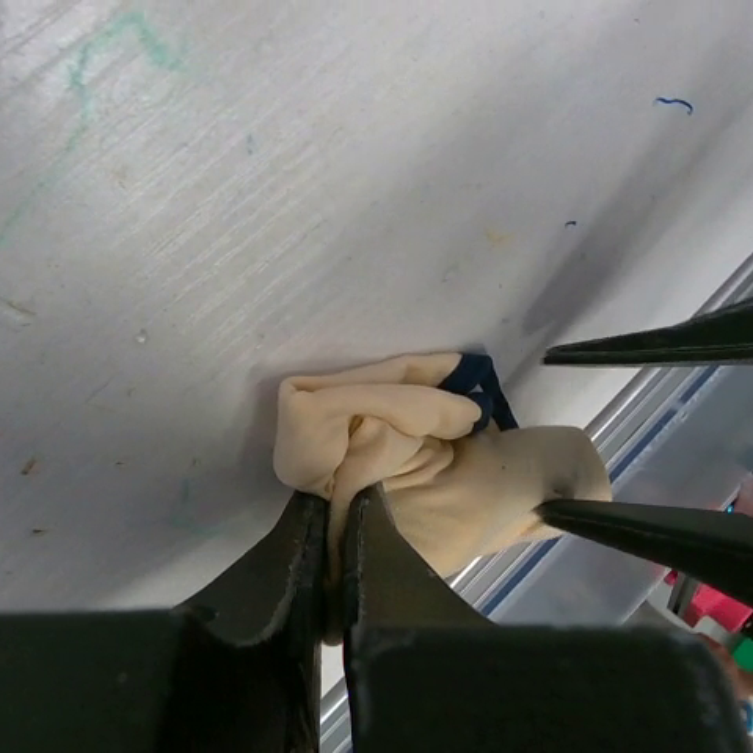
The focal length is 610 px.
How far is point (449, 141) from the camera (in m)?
0.120
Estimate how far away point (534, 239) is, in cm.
15.9
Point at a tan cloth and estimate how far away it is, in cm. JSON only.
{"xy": [361, 427], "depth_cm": 13.4}
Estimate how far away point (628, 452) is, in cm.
32.6
